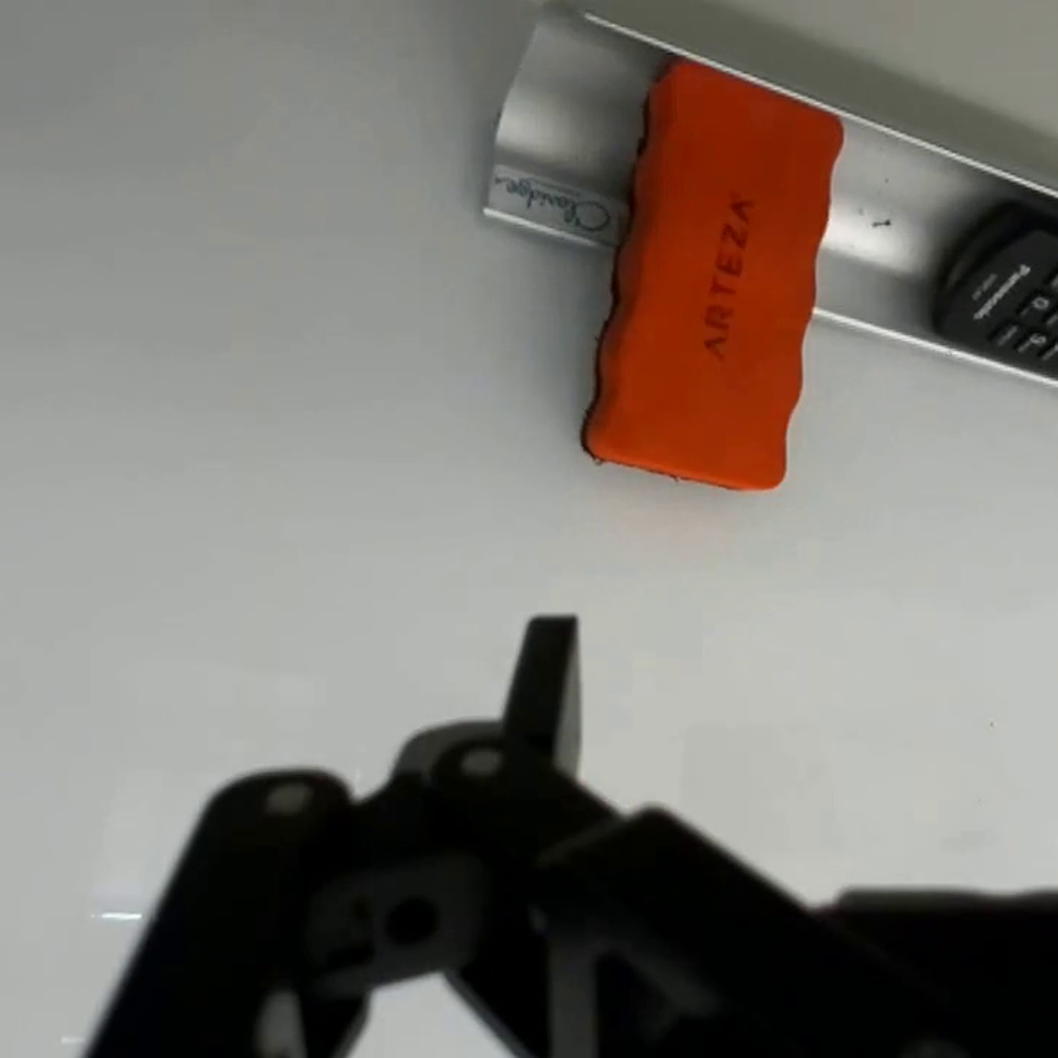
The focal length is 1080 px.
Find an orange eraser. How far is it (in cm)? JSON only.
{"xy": [716, 278], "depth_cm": 29.2}
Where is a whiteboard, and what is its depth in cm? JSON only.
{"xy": [155, 516], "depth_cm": 28.4}
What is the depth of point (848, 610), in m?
0.36
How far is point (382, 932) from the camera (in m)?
0.11
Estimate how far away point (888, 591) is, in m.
0.36
